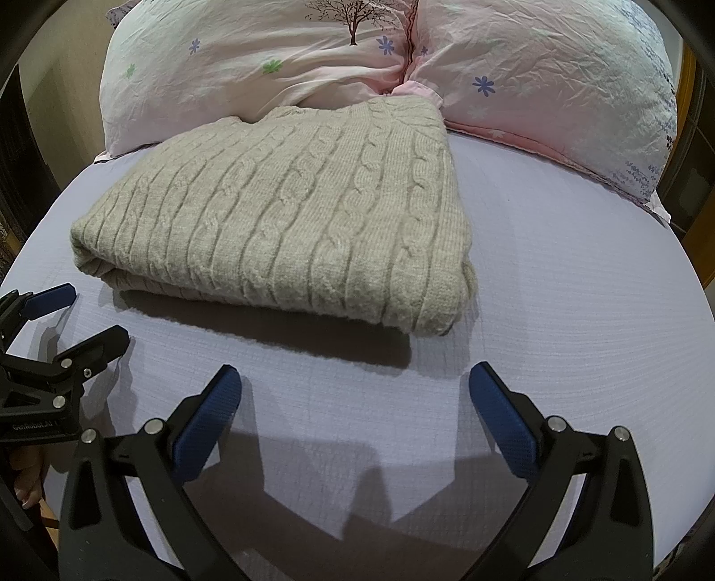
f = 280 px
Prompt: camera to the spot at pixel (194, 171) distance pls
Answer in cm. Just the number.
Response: 10.3

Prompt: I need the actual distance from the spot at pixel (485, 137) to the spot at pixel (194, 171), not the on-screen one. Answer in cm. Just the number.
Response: 31.1

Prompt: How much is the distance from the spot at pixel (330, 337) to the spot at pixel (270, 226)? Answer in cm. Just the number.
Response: 5.6

